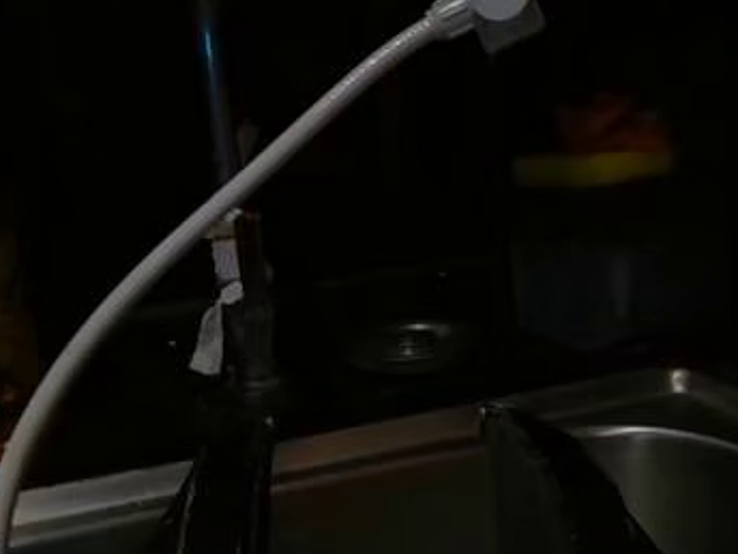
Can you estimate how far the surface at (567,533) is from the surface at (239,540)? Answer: roughly 3.0 cm
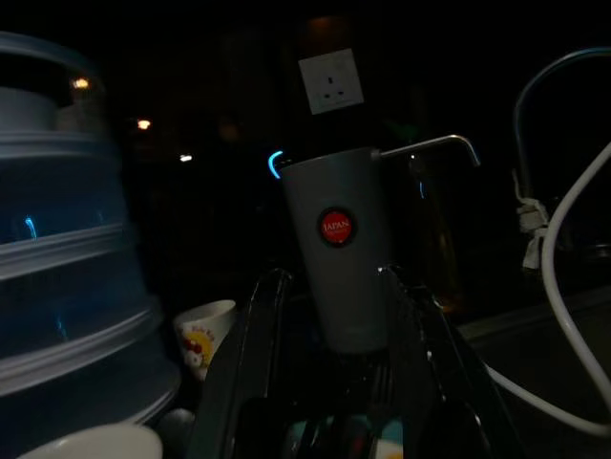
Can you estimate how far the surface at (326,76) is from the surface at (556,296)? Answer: roughly 42.2 cm
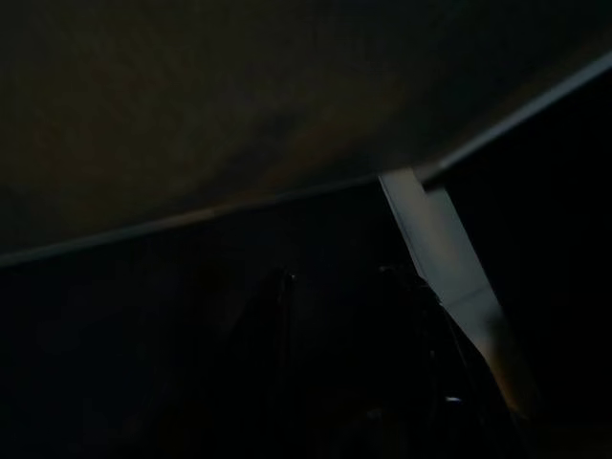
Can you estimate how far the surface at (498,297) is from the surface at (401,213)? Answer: roughly 33.0 cm
